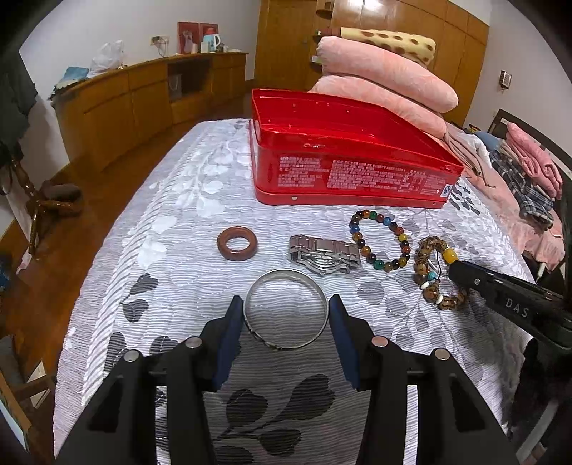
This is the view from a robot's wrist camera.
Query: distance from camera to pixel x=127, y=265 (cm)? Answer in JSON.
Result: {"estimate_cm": 13.2}
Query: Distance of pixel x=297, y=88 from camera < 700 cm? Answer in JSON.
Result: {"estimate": true}
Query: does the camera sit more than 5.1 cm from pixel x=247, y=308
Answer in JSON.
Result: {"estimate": true}
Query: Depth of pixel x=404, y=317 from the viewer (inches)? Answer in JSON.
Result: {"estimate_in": 5.2}
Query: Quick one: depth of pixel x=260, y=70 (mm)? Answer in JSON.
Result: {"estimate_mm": 2902}
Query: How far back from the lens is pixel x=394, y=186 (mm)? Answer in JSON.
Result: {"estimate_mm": 197}
